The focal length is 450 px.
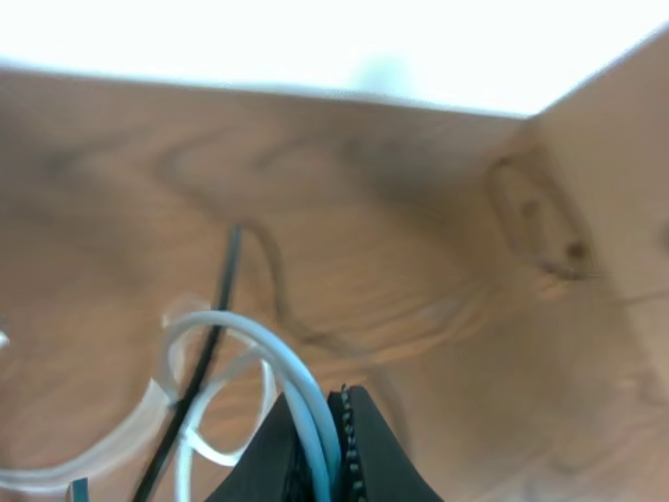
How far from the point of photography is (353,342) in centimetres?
47.0

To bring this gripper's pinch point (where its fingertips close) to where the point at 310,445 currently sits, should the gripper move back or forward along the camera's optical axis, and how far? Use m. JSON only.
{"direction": "back", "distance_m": 0.022}

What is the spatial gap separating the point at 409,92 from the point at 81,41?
441mm

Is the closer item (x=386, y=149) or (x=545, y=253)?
(x=386, y=149)

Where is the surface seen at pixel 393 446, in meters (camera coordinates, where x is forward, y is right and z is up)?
(0.068, 0.009, -0.029)

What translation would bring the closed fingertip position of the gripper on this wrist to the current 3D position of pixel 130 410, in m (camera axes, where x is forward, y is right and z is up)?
(0.234, -0.148, -0.084)

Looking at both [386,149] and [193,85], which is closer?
[193,85]

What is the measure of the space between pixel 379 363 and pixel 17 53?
0.437m

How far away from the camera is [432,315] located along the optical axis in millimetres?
554

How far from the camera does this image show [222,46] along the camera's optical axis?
449 millimetres

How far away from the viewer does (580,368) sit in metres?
0.698

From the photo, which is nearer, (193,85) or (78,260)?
(78,260)

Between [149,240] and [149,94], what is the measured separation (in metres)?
0.158

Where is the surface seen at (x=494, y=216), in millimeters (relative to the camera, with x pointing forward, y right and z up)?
(723, 253, 54)

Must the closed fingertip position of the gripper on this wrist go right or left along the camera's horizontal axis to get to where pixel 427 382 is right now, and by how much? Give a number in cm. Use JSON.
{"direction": "right", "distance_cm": 10.6}

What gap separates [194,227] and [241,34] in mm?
198

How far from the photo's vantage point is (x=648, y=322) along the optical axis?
83.5 centimetres

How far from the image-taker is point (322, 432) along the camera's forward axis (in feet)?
0.247

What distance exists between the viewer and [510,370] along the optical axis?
60.0 cm

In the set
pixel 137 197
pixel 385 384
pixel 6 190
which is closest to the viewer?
pixel 6 190

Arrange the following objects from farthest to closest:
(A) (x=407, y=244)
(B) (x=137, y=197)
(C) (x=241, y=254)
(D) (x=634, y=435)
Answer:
(D) (x=634, y=435) → (A) (x=407, y=244) → (C) (x=241, y=254) → (B) (x=137, y=197)

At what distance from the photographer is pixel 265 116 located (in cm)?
52.1

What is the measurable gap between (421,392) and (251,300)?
21.7 cm

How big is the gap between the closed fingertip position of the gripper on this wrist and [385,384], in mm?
397

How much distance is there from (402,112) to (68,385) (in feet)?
1.852

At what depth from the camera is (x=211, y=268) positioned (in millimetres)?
410

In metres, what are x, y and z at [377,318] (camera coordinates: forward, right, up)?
(0.500, 0.046, -0.074)
